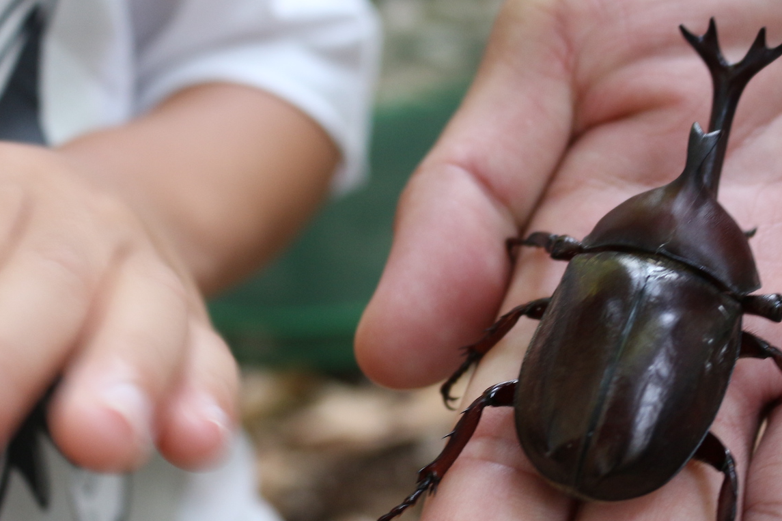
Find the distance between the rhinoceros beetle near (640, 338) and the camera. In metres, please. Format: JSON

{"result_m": 0.163}

